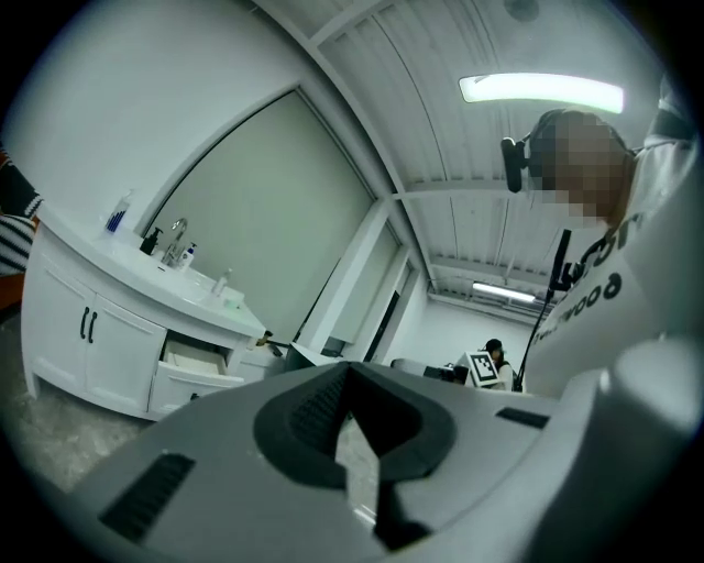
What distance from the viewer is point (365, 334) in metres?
2.387

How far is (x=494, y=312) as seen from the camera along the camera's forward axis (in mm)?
2995

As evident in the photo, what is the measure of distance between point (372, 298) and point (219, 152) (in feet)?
7.915

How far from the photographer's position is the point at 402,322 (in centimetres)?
311.0

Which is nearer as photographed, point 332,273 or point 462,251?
point 332,273

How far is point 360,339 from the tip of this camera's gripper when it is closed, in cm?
242.4

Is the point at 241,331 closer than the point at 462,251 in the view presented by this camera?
Yes

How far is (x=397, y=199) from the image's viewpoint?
212.2 cm

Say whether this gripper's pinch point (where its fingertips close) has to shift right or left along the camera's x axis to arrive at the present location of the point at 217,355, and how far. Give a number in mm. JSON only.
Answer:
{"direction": "left", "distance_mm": 614}

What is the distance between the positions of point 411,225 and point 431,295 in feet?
6.980

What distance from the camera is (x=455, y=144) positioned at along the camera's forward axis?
1.214 metres

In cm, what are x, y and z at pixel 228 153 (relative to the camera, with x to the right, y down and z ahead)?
(-88.1, -91.9, 84.3)

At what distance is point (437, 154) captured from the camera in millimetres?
1420

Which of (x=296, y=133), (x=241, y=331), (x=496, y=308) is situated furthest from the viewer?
(x=496, y=308)

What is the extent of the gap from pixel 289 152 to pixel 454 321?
4463 millimetres

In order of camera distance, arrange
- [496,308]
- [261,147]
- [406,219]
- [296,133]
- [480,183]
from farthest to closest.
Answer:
[496,308]
[406,219]
[480,183]
[296,133]
[261,147]

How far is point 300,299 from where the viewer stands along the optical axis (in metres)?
1.623

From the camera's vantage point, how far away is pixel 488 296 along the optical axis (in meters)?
3.176

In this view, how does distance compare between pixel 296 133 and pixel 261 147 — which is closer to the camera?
pixel 261 147

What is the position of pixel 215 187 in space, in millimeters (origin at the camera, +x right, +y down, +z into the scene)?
(-943, -652, 863)

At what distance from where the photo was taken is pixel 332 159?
1497mm

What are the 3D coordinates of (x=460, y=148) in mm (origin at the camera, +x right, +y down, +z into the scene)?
(1095, -1341, 1229)

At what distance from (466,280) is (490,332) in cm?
138.4

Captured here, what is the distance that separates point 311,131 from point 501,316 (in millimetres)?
4894

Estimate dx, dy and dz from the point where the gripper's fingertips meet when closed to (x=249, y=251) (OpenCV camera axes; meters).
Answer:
(-0.804, -0.290, 1.052)

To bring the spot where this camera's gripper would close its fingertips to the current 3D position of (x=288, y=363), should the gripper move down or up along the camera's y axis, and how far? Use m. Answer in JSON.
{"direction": "down", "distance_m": 0.528}

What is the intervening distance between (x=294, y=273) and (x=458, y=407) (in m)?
1.570
